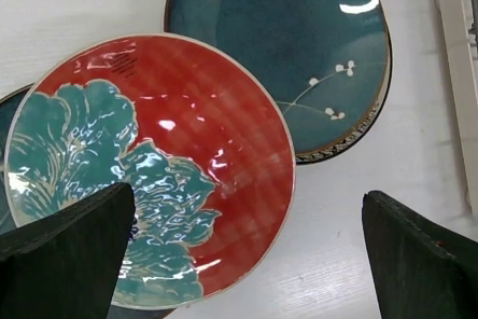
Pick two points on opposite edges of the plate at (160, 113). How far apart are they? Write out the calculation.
Real size ≈ 21.1 cm
Opposite edges: (46, 76), (263, 256)
Apparent size = √((263 - 46)² + (256 - 76)²) = 282 px
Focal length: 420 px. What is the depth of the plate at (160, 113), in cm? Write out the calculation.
Distance = focal length · real size / apparent size = 420 · 21.1 / 282 = 31.4 cm
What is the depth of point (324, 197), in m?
0.424
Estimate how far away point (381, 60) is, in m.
0.413
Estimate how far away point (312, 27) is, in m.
0.405
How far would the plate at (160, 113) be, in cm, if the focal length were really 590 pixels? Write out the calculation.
Distance = focal length · real size / apparent size = 590 · 21.1 / 282 = 44.1 cm
